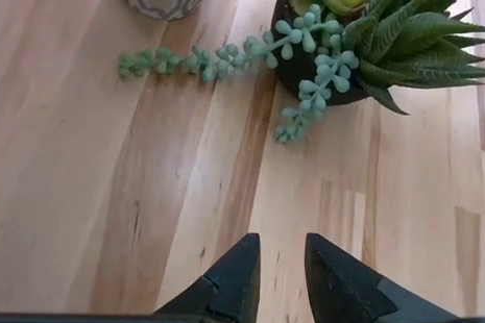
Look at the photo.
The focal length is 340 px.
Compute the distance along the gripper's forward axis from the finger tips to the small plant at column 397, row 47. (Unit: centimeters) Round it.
Still 10 cm.

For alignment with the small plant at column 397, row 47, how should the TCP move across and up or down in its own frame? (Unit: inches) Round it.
It's 3 in to the right and 3 in up in the gripper's frame.

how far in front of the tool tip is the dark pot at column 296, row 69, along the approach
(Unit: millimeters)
Around 143 mm to go.

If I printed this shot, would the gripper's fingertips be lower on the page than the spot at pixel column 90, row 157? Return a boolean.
True.

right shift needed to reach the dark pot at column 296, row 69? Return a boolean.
true

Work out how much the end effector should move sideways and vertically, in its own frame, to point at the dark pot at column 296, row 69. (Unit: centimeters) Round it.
The alignment correction needed for the dark pot at column 296, row 69 in the tool frame is 2 cm to the right and 5 cm up.

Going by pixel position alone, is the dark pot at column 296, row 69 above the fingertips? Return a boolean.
True.

